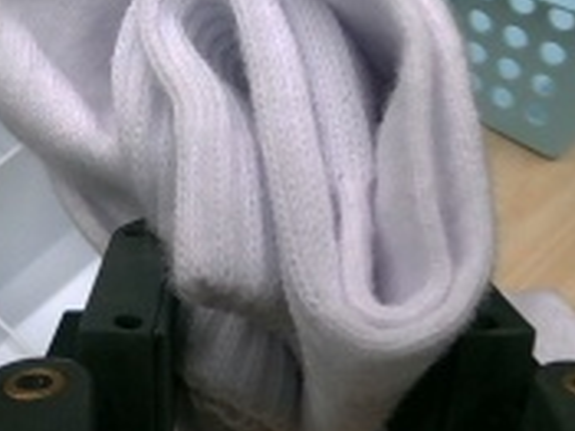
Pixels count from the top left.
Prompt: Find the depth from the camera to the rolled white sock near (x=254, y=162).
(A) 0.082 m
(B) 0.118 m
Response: (A) 0.082 m

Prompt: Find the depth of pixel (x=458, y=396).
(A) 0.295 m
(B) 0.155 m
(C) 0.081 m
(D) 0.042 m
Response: (C) 0.081 m

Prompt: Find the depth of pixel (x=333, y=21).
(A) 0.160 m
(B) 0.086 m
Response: (B) 0.086 m

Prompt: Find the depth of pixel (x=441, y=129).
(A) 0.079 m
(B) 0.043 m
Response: (A) 0.079 m

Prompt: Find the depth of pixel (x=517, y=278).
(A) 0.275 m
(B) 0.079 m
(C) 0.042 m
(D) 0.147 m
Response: (A) 0.275 m

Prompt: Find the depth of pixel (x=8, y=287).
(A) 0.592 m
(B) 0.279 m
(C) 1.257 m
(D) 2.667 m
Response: (B) 0.279 m

